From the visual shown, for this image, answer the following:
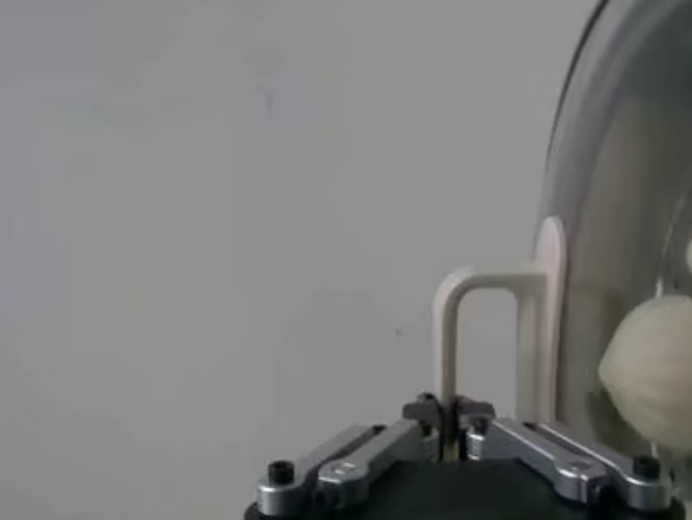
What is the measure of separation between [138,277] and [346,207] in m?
0.225

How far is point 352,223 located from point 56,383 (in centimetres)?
35.5

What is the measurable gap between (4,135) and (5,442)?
31.8 centimetres

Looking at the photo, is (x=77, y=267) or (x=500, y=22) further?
(x=77, y=267)

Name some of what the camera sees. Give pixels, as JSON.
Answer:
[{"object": "round glass lid", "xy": [630, 166]}]

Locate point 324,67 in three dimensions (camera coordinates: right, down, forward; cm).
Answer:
(-1.9, -18.5, 54.8)

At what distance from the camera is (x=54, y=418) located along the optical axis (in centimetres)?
61.6

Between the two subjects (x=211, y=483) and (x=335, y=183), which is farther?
(x=211, y=483)

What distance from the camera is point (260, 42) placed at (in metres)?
0.553

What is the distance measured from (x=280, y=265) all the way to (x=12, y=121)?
0.968ft

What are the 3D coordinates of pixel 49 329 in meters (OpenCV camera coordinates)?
(-0.304, 0.073, 0.607)

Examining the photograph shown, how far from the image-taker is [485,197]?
1.760 feet

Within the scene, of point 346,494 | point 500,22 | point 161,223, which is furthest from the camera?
point 161,223

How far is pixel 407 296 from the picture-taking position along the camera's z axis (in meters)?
0.558

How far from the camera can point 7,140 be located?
589 mm

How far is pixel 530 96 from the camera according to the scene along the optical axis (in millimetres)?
519

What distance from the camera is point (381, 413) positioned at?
1.888ft

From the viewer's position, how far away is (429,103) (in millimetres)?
536
